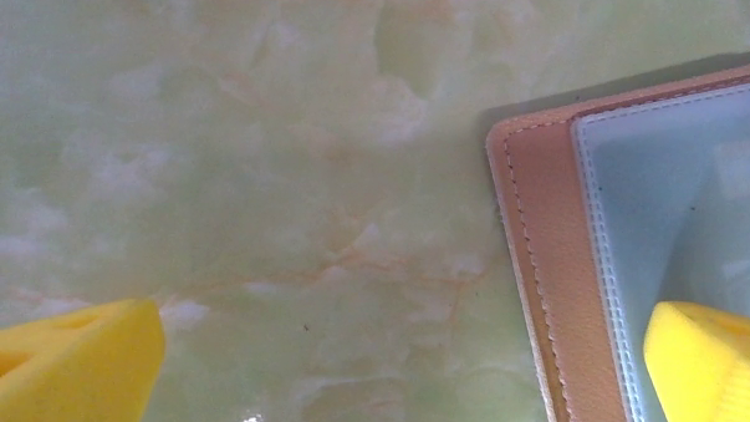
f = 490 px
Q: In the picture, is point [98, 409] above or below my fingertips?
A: below
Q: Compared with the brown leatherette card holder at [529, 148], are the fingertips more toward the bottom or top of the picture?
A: bottom
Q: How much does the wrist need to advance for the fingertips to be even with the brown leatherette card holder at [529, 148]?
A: 21 mm
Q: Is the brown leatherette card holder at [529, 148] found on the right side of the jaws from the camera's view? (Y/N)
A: Y
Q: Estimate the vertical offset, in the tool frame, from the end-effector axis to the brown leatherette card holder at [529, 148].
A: 21 mm up
